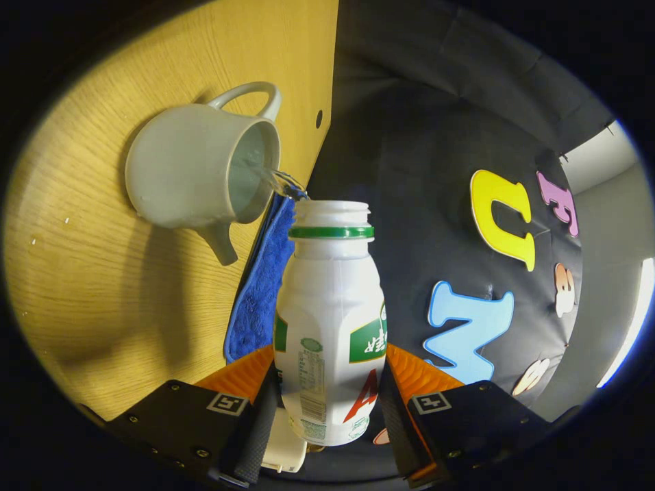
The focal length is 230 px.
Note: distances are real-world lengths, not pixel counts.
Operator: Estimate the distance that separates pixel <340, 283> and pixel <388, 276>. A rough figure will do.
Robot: 38 cm
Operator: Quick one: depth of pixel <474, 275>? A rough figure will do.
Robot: 43 cm
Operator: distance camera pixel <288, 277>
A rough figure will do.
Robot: 9 cm
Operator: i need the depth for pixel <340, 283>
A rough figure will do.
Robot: 9 cm
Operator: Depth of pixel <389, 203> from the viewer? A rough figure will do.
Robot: 49 cm
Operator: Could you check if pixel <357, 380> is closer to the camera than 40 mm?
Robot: no
